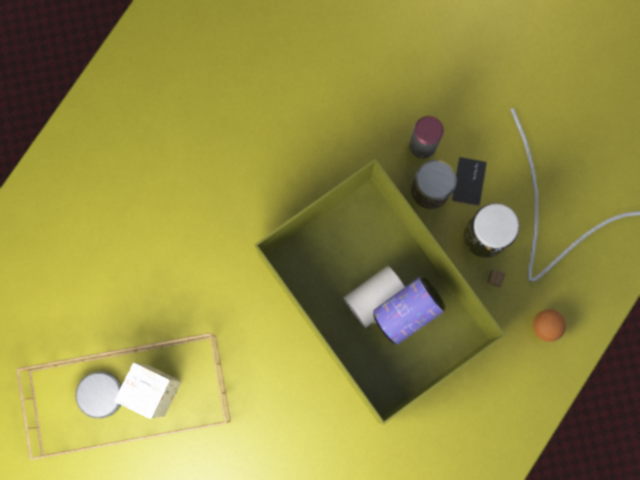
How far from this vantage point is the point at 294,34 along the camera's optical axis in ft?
7.34

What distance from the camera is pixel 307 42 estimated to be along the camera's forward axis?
7.338ft

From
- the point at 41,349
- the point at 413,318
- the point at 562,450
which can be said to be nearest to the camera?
the point at 413,318

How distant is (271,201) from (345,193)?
14.7cm

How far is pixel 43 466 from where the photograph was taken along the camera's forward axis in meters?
2.13

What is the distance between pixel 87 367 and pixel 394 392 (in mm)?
569

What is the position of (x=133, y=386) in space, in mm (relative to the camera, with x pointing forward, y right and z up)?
(1965, -315, -247)

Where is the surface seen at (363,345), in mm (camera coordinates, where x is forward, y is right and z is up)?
(2157, 81, -195)

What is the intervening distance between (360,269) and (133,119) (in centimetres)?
51.8

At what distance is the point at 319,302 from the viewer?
216.7 centimetres

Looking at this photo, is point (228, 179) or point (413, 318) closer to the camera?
point (413, 318)

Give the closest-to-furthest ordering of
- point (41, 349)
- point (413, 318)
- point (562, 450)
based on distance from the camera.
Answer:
point (413, 318)
point (41, 349)
point (562, 450)

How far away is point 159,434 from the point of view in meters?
2.05

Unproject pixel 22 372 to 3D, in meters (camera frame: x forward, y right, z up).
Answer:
(2.154, -0.550, -0.245)

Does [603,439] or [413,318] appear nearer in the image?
[413,318]

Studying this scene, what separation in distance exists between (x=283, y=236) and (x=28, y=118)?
120.9 cm

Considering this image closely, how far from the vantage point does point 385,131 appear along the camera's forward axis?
2.21 m

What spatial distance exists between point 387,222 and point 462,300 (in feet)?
0.67

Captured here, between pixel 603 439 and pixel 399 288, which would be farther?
pixel 603 439

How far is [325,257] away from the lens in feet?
7.15

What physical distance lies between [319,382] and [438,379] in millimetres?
230

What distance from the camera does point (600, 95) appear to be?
222.2cm

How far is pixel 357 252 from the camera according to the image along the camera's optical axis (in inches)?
85.81
